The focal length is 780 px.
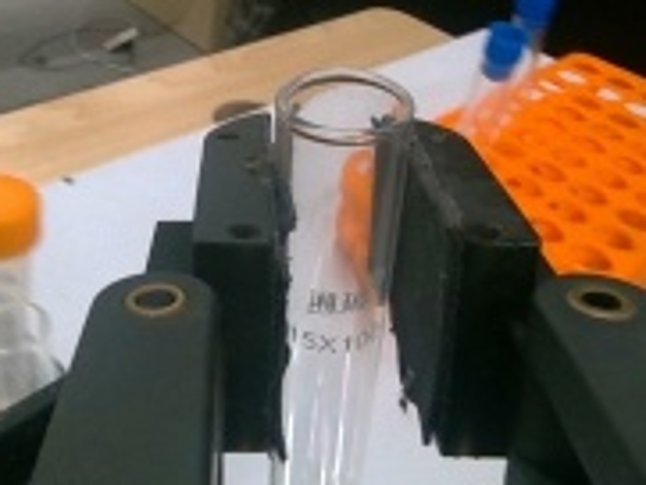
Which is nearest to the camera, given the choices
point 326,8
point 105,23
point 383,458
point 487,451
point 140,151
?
point 487,451

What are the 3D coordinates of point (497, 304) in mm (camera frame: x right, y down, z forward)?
(18, 6, 82)

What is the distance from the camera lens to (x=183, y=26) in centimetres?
201.9

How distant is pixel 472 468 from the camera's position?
0.984 ft

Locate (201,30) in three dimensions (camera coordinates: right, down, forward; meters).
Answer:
(-0.318, -0.556, 1.968)

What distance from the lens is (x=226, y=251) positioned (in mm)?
79

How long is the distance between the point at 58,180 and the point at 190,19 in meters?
1.72

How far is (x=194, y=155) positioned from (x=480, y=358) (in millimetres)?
356

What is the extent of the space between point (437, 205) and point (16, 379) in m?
0.15

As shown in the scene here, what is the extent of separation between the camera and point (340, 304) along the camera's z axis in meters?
0.10

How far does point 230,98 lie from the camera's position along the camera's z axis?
1.700ft

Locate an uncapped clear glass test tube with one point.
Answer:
[333, 333]

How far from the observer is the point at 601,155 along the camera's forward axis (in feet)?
1.32

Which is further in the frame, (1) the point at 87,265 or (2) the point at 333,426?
(1) the point at 87,265

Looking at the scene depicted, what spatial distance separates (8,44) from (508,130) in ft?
5.79

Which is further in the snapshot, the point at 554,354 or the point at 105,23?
the point at 105,23

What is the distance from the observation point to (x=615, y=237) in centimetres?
35.3

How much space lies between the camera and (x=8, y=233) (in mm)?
167
